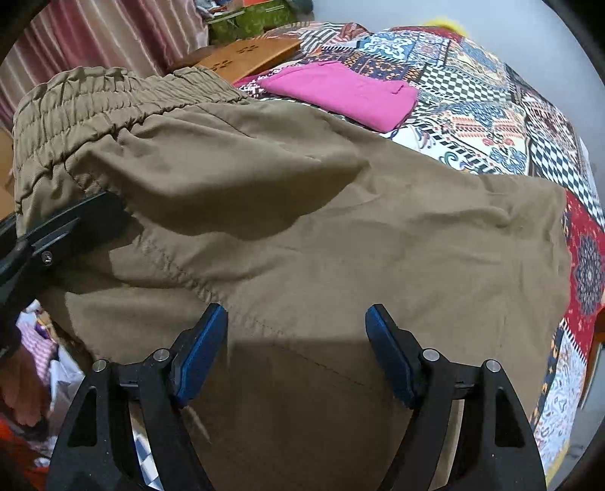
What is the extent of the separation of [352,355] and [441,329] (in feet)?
0.169

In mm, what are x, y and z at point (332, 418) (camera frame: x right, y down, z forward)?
(16, 74, 82)

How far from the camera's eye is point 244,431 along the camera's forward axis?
78 mm

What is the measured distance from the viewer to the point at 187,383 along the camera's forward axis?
60 millimetres

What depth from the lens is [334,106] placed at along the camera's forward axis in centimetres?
27.8

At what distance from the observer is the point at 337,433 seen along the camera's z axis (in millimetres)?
78

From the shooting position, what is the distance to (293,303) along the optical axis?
0.115 meters

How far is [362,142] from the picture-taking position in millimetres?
165

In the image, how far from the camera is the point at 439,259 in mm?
123

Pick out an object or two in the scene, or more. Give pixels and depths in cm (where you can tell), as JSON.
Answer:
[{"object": "olive-brown pants", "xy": [303, 227], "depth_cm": 14.1}, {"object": "patchwork bedspread", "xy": [492, 113]}]

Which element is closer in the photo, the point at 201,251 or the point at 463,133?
the point at 201,251

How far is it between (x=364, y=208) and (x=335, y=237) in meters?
0.029

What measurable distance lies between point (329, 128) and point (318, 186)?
0.202 ft

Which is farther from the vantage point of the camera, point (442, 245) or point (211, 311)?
point (442, 245)

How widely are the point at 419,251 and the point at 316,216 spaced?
6.8cm

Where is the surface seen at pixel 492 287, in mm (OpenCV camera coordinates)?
(124, 23, 107)

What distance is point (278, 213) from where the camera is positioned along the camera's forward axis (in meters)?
0.140

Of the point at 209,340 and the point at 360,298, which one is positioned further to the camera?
the point at 360,298
